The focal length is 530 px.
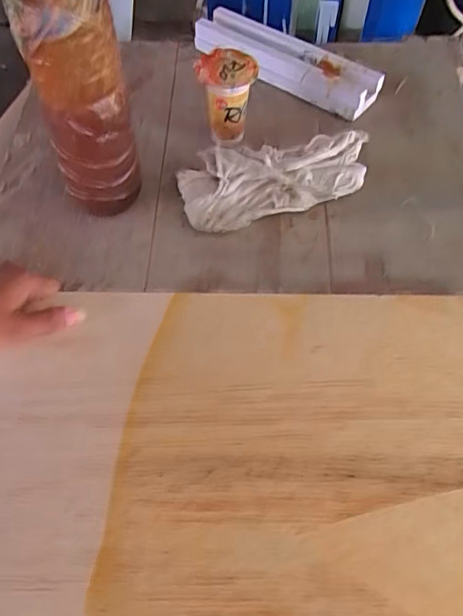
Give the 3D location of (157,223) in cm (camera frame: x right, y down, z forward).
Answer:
(-8.6, -9.8, 61.8)

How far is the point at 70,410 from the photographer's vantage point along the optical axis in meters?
0.44

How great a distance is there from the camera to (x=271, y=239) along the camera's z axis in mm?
614

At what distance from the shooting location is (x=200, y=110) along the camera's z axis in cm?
73.7

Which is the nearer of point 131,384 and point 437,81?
point 131,384

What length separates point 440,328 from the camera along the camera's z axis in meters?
0.49

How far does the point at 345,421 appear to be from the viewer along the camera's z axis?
0.44 meters

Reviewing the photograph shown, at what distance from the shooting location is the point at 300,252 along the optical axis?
606 millimetres

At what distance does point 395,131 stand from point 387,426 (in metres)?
0.44

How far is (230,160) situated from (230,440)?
0.33 metres

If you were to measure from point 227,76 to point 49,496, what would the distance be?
0.49m

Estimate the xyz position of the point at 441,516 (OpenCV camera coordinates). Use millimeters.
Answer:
(160, 159, 395)

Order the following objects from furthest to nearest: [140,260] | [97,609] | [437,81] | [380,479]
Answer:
1. [437,81]
2. [140,260]
3. [380,479]
4. [97,609]

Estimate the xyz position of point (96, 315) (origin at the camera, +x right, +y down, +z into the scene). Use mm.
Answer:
(-126, 8, 493)

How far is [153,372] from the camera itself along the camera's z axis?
0.46 m

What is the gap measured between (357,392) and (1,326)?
1.046 ft

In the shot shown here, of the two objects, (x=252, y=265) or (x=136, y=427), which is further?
(x=252, y=265)

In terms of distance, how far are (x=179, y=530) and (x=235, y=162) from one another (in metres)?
0.40

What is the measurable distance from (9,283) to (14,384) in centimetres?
9.1

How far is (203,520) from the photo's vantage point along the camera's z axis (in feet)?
1.30

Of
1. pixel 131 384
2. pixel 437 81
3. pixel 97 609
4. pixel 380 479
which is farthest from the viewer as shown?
pixel 437 81

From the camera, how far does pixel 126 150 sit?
56.7 centimetres

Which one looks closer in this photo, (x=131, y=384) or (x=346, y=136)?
(x=131, y=384)
